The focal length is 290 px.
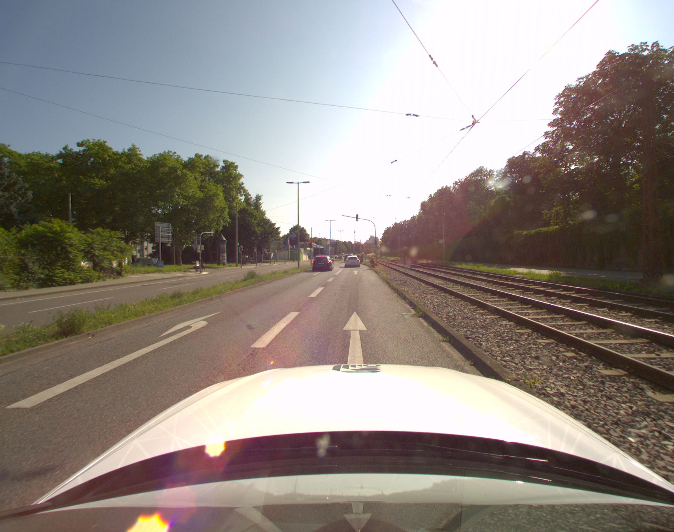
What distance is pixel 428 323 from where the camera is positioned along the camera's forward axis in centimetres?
666

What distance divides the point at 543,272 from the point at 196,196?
164 feet

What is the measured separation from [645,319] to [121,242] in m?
29.0

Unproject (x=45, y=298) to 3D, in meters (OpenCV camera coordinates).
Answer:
(-14.40, 1.53, 15.49)

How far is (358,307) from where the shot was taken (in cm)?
897

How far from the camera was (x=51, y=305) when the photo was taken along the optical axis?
38.8ft

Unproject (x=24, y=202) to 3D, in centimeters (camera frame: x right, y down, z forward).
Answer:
(-3580, -732, 3559)

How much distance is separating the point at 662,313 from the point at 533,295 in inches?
165

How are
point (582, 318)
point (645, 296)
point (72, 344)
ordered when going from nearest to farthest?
point (72, 344) < point (582, 318) < point (645, 296)

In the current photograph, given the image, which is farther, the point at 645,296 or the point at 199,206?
the point at 199,206

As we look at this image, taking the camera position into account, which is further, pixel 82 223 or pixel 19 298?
pixel 82 223

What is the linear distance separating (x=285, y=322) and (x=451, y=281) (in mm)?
11029

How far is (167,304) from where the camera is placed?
9.18 m

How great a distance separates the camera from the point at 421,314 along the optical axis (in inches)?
288

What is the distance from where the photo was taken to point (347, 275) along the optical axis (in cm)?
2362

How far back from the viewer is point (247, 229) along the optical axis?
238 ft

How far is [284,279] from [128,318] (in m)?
12.6

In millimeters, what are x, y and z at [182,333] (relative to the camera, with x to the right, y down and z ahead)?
(-3150, 1361, 6305)

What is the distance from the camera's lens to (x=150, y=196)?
45.8 meters

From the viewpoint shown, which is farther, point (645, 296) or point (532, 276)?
point (532, 276)

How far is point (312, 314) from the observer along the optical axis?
798 cm

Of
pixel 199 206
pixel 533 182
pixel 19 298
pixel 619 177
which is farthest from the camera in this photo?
pixel 199 206

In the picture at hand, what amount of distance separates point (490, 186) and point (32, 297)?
1845 inches
